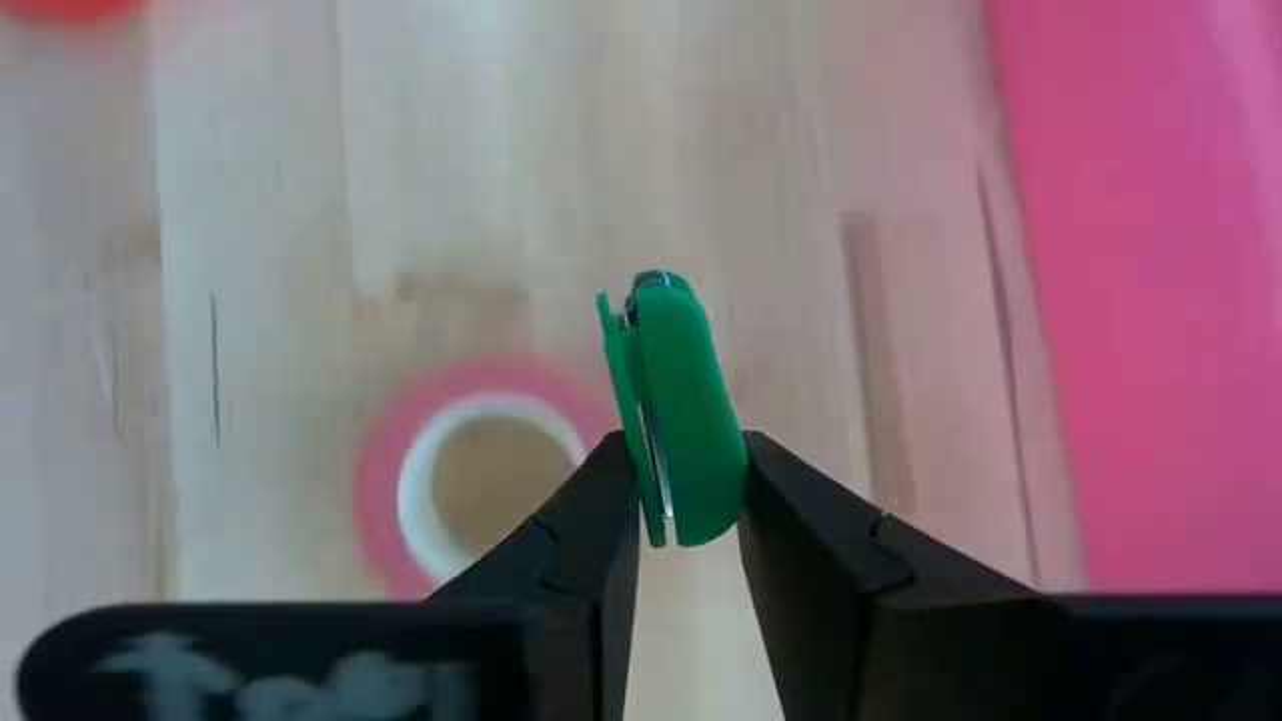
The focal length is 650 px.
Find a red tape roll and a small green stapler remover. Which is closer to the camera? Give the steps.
Red tape roll: pixel (475, 465), depth ≈ 16.4 cm
Small green stapler remover: pixel (672, 407), depth ≈ 8.8 cm
Comparison: 8.8 < 16.4
Closer: small green stapler remover
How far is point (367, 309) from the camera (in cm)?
16.5
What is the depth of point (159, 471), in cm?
15.7
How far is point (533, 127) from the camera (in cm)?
17.3
